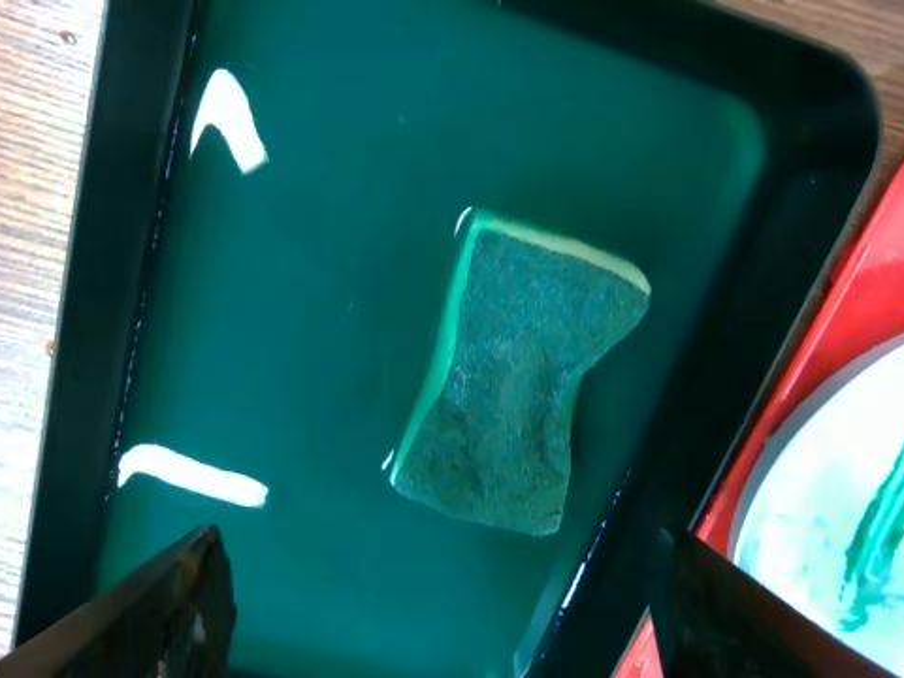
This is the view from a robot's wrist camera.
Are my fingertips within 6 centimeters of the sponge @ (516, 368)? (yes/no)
No.

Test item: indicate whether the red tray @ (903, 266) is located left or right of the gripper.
Right.

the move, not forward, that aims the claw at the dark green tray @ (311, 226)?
Left: 4.0 centimeters, then up: 2.0 centimeters.

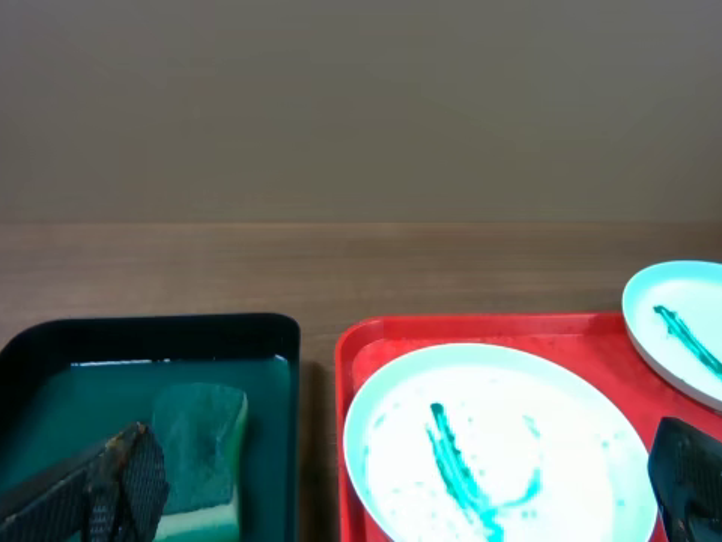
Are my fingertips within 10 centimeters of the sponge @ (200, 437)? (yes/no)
No.

